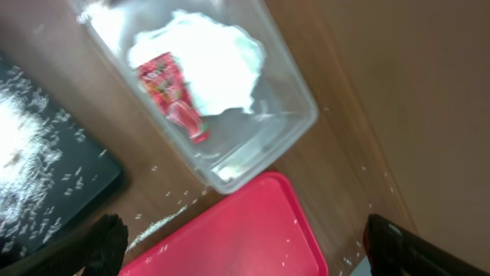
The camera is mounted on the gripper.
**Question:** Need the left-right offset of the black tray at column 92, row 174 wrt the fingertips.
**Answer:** Left 21.4 cm

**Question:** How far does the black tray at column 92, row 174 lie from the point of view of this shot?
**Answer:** 34.5 cm

